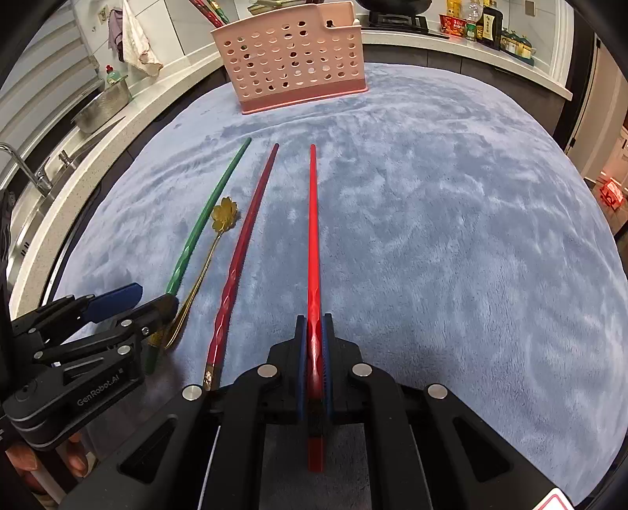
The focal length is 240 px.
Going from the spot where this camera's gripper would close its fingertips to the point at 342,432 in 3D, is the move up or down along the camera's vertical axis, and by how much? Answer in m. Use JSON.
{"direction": "down", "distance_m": 0.046}

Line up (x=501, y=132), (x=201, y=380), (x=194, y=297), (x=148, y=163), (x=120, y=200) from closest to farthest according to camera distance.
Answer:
1. (x=201, y=380)
2. (x=194, y=297)
3. (x=501, y=132)
4. (x=120, y=200)
5. (x=148, y=163)

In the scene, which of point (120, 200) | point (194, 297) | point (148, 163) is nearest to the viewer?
point (194, 297)

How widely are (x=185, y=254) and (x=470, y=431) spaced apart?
19.8 cm

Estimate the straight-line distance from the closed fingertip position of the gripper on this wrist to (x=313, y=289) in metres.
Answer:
0.023

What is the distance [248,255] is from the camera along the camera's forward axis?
0.522ft

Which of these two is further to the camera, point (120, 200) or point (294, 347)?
point (120, 200)

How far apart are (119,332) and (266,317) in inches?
3.34

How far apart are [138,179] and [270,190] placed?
227 mm

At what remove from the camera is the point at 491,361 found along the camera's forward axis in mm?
97

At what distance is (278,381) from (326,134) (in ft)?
0.717

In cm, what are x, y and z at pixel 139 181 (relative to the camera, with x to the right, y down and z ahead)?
(-23.7, -11.1, 25.0)

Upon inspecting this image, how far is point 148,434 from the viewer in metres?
0.041

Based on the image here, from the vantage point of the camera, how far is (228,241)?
0.556 feet

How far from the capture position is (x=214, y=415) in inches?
2.32

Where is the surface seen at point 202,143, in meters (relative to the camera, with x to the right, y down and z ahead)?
(-0.144, -0.153, 0.259)

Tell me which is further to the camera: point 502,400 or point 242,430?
point 502,400

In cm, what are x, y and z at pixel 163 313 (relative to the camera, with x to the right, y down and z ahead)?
(-9.8, 3.2, 13.3)

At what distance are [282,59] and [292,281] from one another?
0.283 metres

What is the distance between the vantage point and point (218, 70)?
57.7 cm

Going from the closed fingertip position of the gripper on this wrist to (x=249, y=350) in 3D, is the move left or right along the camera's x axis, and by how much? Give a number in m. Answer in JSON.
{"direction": "left", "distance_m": 0.038}

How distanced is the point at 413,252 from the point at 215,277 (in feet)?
0.426

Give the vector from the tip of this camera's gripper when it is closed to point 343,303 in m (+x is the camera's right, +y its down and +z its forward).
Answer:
(0.014, -0.015, 0.003)

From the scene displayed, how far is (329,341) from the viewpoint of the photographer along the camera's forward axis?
0.094m

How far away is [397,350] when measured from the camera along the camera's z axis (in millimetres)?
113

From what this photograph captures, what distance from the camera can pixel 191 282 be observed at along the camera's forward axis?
15.8 cm

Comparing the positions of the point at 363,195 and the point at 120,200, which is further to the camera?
the point at 120,200
